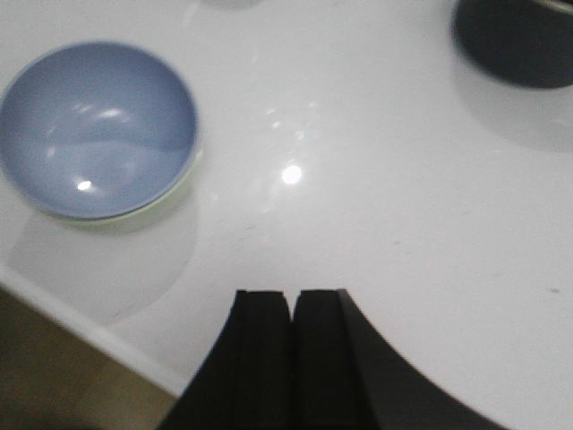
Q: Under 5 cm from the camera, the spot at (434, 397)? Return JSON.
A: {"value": false}
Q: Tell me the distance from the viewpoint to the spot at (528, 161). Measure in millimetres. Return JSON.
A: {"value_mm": 402}
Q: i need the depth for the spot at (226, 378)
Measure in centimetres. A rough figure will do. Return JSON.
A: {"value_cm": 8}
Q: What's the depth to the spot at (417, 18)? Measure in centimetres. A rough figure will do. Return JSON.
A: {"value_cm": 49}
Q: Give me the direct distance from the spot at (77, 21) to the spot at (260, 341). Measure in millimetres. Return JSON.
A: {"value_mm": 487}
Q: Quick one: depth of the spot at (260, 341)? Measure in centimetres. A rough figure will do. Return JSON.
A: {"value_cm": 9}
